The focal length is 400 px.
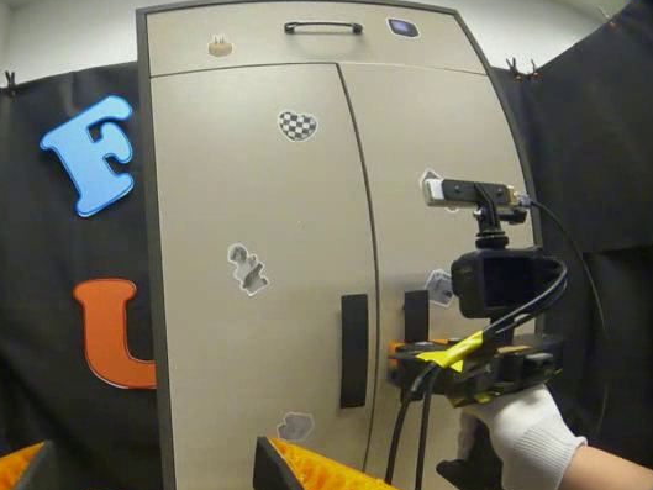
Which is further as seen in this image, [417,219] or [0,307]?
[0,307]

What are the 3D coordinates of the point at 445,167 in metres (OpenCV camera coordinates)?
(0.167, -0.116, 0.511)

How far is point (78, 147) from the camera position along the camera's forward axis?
83.1 centimetres

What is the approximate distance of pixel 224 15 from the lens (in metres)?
0.49

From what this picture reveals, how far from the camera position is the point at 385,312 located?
47.7 centimetres

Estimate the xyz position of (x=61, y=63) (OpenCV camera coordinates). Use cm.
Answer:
(-95.4, -87.9, 116.9)

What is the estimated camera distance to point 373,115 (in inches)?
19.74

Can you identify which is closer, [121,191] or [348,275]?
[348,275]

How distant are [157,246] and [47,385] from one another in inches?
26.83

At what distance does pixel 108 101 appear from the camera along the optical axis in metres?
0.85

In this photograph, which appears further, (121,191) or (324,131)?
(121,191)

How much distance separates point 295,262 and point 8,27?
1948 millimetres

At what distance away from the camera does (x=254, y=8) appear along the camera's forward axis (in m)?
0.50

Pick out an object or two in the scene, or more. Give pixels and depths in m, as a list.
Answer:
- drawer [315,36]: 0.515 m

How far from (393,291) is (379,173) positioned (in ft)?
0.53

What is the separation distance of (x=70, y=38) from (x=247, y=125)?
140.7 centimetres

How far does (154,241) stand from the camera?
0.43 m

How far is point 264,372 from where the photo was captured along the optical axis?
0.45 m
